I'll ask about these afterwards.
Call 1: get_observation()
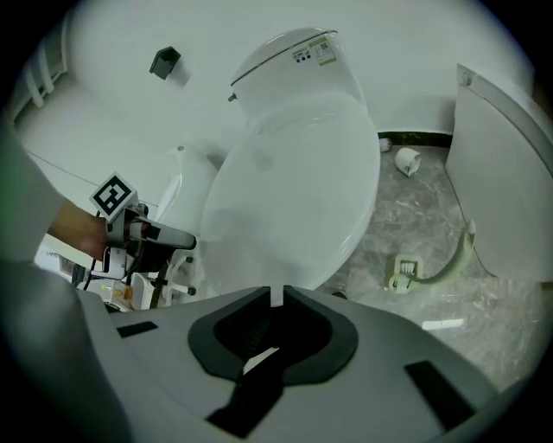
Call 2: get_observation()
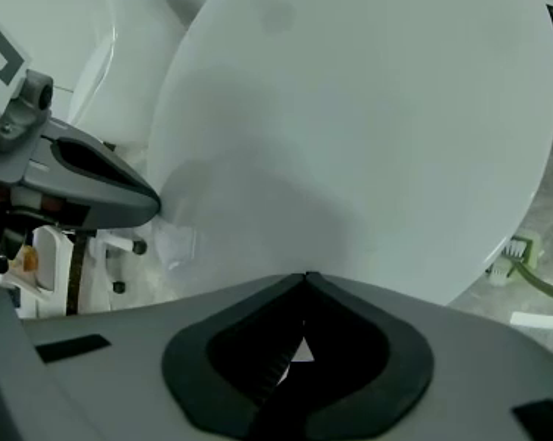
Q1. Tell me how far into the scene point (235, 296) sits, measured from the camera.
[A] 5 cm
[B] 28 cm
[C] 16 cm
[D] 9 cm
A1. D

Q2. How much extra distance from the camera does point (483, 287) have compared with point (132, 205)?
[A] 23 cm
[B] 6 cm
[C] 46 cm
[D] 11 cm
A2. A

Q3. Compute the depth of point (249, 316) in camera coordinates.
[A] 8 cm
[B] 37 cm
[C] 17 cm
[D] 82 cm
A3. A

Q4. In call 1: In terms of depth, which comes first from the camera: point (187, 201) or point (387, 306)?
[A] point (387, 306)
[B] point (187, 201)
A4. A

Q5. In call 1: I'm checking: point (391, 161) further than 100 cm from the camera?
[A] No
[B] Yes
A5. A

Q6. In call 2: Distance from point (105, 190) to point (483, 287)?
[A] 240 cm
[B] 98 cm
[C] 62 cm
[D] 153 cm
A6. C

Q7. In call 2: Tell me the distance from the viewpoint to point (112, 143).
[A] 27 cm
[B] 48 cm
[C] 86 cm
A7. C

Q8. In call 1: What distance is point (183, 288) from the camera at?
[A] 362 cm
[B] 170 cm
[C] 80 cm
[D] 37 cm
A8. C

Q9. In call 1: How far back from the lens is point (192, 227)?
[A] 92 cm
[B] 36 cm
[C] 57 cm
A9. A

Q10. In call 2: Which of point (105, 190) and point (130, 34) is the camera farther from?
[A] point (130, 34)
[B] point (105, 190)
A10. A

